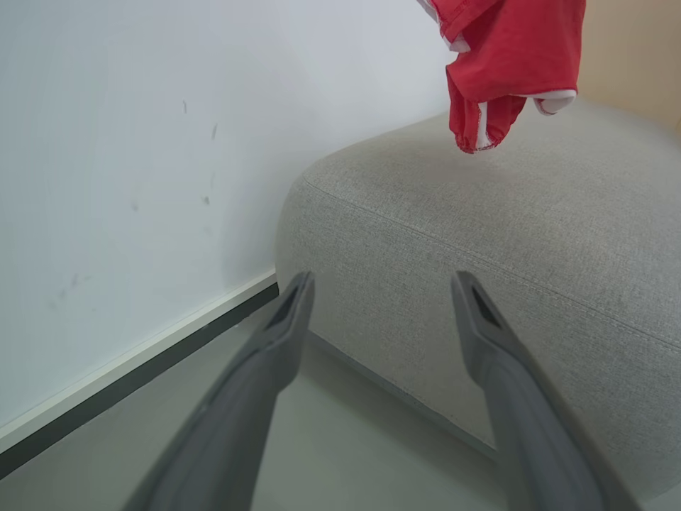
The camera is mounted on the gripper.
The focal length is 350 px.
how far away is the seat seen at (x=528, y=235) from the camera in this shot 33.0 centimeters
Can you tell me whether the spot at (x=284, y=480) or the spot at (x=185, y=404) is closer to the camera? The spot at (x=284, y=480)
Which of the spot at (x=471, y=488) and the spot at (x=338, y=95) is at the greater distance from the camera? The spot at (x=338, y=95)
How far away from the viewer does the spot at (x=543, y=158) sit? 46.8 centimeters
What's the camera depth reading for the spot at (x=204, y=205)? 52.8 centimeters
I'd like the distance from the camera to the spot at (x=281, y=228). 48.0 centimeters
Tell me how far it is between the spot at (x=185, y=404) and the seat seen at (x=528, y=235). 53.1 centimeters
